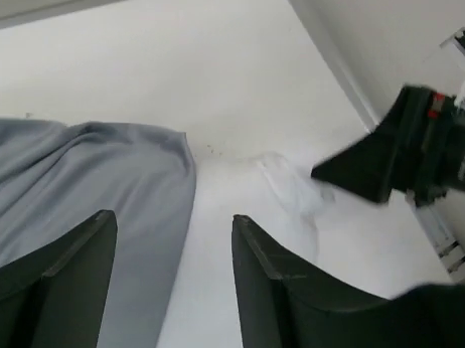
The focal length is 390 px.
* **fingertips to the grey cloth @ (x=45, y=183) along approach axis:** 0.244 m
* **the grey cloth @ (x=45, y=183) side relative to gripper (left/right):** left
